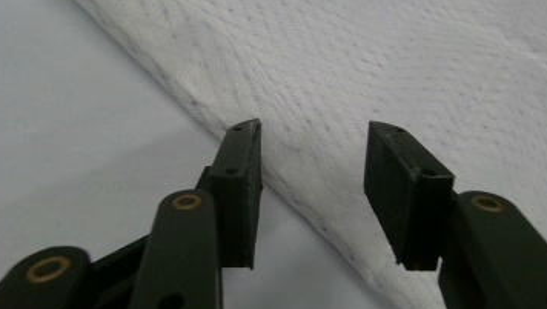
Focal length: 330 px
> The spot at column 466, row 226 is how far from the spot at column 63, row 8, in centimeters?
about 16.0 centimeters
> Estimate the distance from the camera to the spot at column 303, row 54. Measure in centimeters.
about 15.7 centimeters
> What is the distance between the spot at column 308, row 186 and the spot at column 252, row 131, measured point to point, in centimeters?
about 5.0 centimeters
> Find the depth of the spot at column 466, row 226. Measure in centimeters.
about 6.4 centimeters
> For this image, determine the depth of the spot at column 154, row 126. Measure in centimeters.
about 13.2 centimeters
